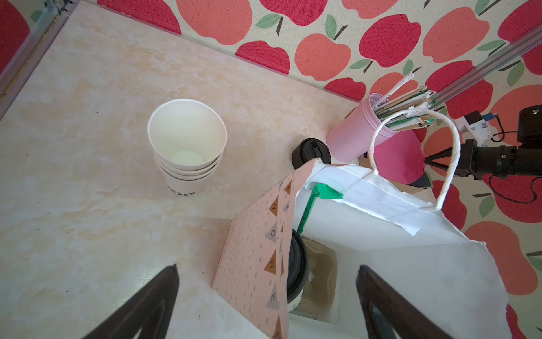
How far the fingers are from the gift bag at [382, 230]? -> 20.9 cm
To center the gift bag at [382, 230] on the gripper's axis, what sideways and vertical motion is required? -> right 14.8 cm and down 8.9 cm
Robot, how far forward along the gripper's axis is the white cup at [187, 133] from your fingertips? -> 21.2 cm
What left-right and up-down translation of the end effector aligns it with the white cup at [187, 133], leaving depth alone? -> left 12.0 cm and up 0.0 cm
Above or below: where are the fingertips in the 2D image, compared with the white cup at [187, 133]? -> below
